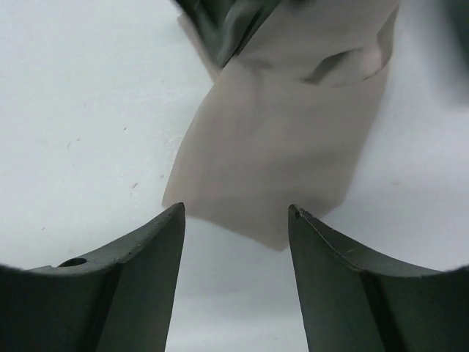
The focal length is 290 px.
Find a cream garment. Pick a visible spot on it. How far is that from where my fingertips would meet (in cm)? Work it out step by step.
Where the fingertips would meet: pixel (235, 210), depth ≈ 14.9 cm
Cream garment: pixel (274, 139), depth ≈ 20.4 cm
Forward = object depth - fingertip depth = 20.4 - 14.9 = 5.5 cm
Right of the fingertips ≈ 2.7 cm
Down from the fingertips ≈ -4.4 cm
Distance = √(forward² + right² + down²) = √(5.5² + 2.7² + (-4.4)²) = 7.5 cm
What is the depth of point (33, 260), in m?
0.200
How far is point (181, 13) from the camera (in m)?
0.197
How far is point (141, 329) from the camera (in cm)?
8.5
